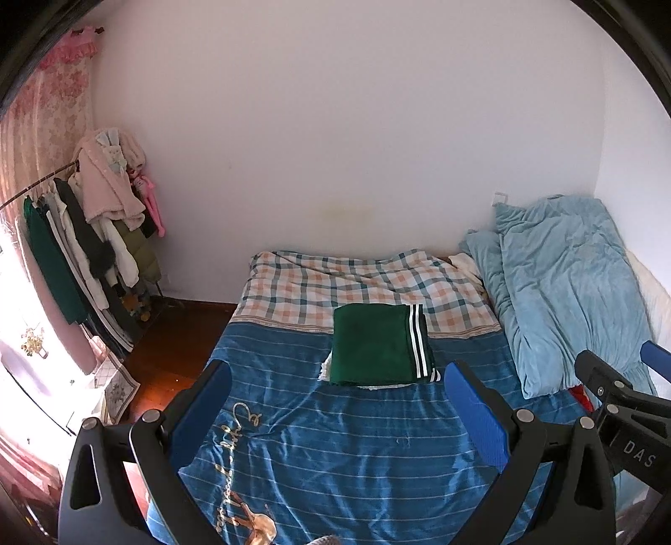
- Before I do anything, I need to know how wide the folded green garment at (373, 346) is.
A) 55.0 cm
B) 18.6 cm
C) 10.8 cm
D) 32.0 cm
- D
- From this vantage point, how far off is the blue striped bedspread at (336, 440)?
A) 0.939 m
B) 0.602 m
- B
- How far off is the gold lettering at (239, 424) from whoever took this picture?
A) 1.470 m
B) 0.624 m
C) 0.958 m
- B
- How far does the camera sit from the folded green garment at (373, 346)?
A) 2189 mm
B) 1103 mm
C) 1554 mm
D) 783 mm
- D
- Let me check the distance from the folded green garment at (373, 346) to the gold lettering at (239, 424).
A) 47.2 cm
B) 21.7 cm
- A
